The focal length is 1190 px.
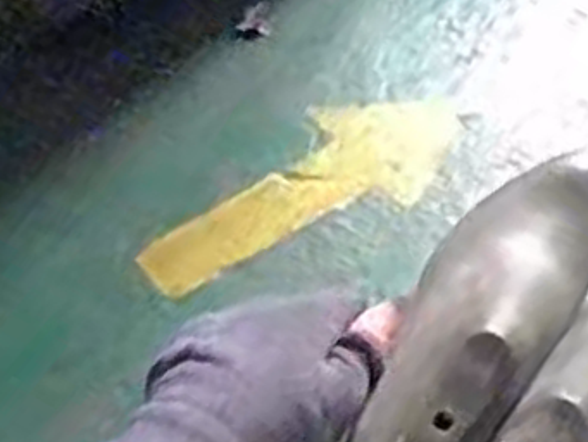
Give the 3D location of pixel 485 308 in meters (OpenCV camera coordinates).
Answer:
(0.087, 0.040, 0.536)

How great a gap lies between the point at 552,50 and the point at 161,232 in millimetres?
830

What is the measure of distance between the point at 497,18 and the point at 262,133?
22.11 inches

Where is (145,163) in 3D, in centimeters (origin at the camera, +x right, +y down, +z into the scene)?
(-25.4, -9.8, 206.2)

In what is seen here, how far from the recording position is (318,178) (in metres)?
2.040

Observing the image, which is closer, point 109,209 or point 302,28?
point 109,209

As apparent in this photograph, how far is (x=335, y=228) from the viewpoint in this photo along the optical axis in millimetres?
1980

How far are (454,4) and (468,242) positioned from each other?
1.819 meters

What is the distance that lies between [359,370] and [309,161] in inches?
59.18

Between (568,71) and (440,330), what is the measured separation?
1.752m

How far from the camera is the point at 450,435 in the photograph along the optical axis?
1.654 feet

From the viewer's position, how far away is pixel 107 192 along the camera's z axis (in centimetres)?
203.5

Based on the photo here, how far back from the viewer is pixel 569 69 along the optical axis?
2213 millimetres

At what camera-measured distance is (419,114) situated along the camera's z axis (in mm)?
2149

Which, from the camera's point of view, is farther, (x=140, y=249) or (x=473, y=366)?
(x=140, y=249)

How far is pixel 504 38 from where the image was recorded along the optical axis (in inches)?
90.34

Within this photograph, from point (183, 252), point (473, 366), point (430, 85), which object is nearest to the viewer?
point (473, 366)

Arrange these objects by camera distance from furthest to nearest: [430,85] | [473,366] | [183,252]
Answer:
[430,85] > [183,252] > [473,366]

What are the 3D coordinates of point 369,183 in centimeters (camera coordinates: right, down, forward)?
(13.0, -6.3, 203.0)

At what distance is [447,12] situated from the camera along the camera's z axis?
2331 millimetres

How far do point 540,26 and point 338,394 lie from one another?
1871mm

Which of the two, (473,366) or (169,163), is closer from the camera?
(473,366)

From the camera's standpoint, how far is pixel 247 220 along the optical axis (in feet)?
6.528
